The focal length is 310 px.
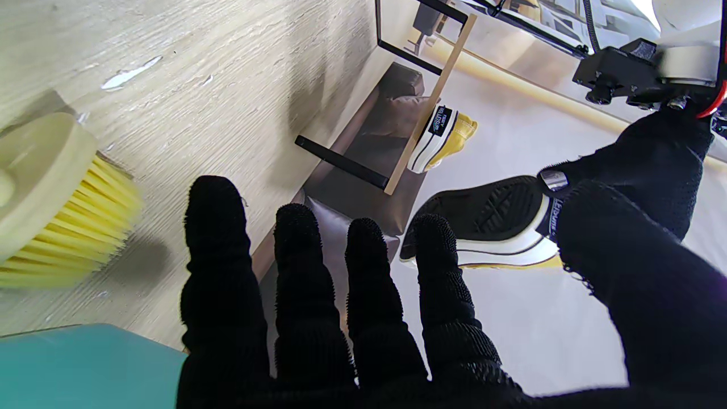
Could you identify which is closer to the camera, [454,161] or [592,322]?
[592,322]

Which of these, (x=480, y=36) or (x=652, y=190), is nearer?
(x=652, y=190)

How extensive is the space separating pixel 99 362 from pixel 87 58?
17.5 cm

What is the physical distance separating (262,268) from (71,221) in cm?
40.2

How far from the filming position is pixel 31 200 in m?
0.126

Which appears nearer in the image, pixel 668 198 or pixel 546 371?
pixel 668 198

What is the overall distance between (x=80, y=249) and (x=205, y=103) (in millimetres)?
137

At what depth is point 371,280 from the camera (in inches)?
4.30

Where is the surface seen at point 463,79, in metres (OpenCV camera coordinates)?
(0.270, -0.357, 0.904)

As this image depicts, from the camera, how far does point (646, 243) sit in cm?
6.1

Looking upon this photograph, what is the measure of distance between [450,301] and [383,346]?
0.087 feet

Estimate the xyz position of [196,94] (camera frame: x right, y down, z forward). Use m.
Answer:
(-0.134, -0.082, 0.237)

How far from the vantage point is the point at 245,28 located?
0.843ft

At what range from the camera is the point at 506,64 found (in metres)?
0.959

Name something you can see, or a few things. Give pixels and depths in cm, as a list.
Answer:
- held shoe (488, 218): 23.1 cm
- rack (431, 104): 43.0 cm

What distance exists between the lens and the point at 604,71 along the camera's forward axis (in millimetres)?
221

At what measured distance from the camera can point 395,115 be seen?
29.42 inches

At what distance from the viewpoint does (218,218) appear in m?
0.084
